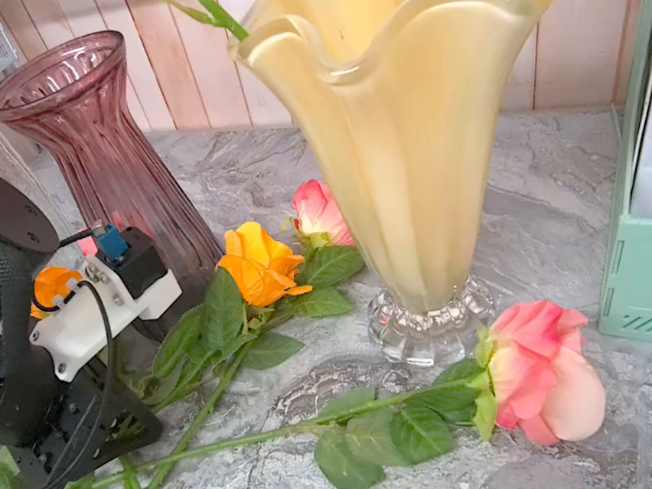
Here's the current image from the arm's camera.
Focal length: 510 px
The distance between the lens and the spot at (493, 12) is 206 mm.
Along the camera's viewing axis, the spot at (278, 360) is 402 mm out.
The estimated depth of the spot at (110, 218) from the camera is 374 mm.
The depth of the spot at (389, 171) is 257 mm.
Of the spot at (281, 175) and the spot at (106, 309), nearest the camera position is the spot at (106, 309).
